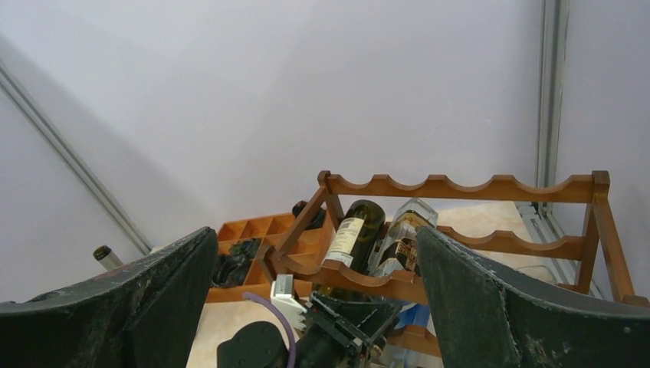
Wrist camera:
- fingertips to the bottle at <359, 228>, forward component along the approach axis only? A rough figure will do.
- Still 24 centimeters.
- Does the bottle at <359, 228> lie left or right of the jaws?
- right
